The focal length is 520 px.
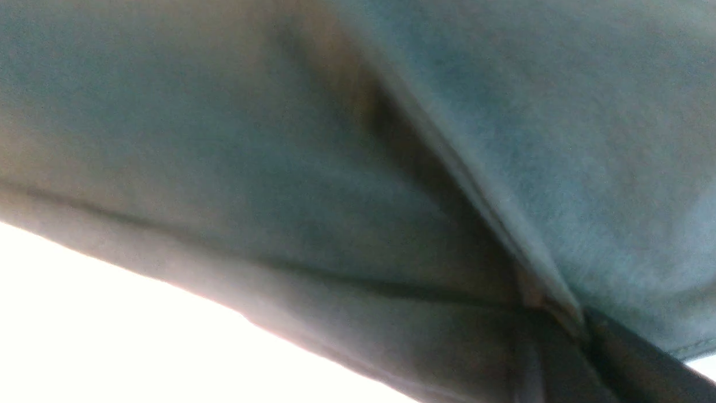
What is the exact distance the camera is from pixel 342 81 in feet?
0.424

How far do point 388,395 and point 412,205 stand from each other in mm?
58

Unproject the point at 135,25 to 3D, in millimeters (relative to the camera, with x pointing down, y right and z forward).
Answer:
(-43, -54, 130)

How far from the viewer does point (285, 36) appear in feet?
0.419

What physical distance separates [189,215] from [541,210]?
91mm

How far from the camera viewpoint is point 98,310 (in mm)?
158

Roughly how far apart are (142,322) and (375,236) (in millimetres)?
78

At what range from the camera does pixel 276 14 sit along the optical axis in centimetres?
12.6

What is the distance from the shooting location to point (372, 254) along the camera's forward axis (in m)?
0.137

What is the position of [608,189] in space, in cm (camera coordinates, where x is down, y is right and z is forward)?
(-0.3, 6.0, 12.6)

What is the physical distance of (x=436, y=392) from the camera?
0.140m

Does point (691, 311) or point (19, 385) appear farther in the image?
point (19, 385)

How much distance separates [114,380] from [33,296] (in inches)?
1.38

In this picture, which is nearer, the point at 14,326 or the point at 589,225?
the point at 589,225

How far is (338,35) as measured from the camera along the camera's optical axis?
0.126 metres

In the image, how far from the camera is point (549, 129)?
0.126m

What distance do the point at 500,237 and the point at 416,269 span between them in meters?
0.023

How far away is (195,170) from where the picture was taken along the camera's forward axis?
0.137 m

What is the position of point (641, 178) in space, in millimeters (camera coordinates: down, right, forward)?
(-6, 68, 126)

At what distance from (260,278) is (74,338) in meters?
0.066

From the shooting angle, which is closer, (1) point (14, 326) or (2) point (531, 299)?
(2) point (531, 299)
